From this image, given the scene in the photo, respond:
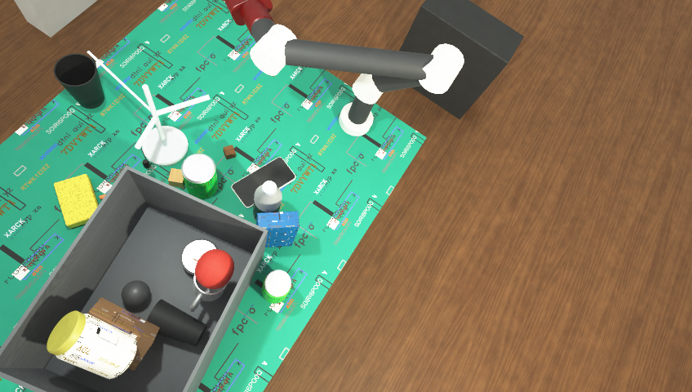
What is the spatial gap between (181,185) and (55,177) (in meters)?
0.280

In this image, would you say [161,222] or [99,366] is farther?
[161,222]

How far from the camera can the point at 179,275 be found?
3.456 feet

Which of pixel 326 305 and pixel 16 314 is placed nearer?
pixel 16 314

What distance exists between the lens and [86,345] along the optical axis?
2.509 feet

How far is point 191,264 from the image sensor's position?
40.68 inches

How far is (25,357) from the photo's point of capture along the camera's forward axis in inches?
32.92

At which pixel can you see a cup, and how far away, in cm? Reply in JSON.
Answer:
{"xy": [79, 74], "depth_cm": 106.9}

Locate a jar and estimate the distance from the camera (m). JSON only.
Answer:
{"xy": [276, 286], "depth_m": 0.986}

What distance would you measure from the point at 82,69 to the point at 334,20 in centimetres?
167.2

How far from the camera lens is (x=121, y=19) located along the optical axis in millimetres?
2237

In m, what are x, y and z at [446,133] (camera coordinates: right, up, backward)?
(0.519, 0.321, -2.392)

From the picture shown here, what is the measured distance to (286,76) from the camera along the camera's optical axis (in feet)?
4.255

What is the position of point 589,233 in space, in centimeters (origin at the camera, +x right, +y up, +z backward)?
(123.6, -18.8, -236.0)

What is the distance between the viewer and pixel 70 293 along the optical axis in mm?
897

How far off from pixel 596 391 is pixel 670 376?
1.357 feet

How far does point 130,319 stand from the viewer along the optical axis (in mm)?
914

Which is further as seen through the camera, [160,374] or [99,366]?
[160,374]

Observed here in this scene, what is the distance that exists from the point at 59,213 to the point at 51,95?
4.164 ft

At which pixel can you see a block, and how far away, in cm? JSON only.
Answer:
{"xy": [176, 178], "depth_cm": 109.8}
